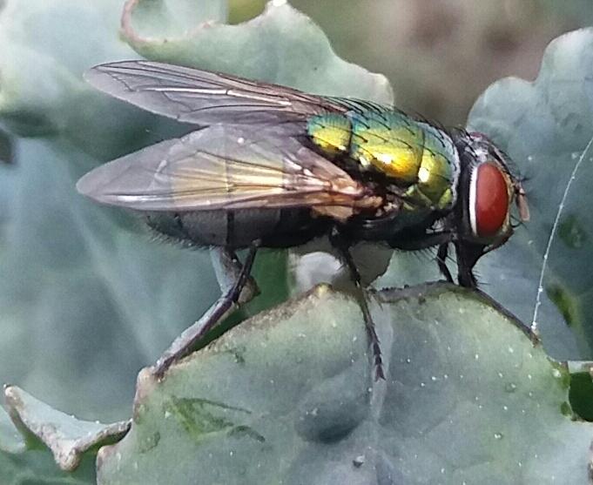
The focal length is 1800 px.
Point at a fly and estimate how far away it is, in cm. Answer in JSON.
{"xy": [299, 178], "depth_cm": 4.3}
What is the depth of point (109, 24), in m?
0.046
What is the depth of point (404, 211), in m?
0.045
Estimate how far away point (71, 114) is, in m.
0.045
